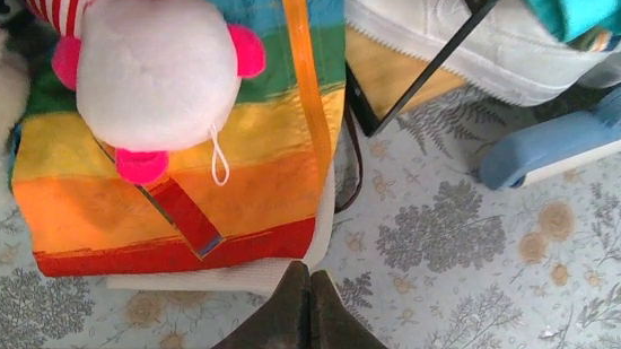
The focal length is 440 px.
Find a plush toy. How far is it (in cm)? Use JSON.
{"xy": [151, 59], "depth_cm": 28.4}
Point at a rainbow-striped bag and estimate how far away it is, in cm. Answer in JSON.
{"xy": [96, 225], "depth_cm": 32.5}
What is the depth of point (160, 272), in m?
0.340
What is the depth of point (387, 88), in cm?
40.0
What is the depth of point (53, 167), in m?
0.321
